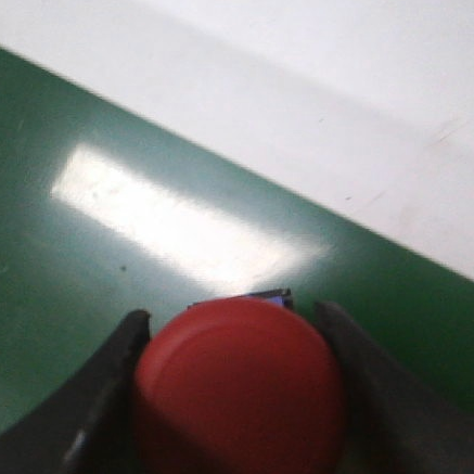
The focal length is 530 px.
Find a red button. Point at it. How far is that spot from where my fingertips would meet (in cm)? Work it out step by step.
Where the fingertips would meet: at (242, 349), depth ≈ 11.7 cm
Red button: at (238, 389), depth ≈ 8.6 cm
Ahead = object depth − fingertip depth = 8.6 − 11.7 = -3.1 cm
Right of the fingertips ≈ -0.2 cm
Down from the fingertips ≈ -0.2 cm
Distance = √(ahead² + right² + down²) = √((-3.1)² + (-0.2)² + (-0.2)²) = 3.1 cm
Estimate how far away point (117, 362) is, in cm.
9.0
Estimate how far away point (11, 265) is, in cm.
22.1
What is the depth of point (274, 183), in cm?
21.3
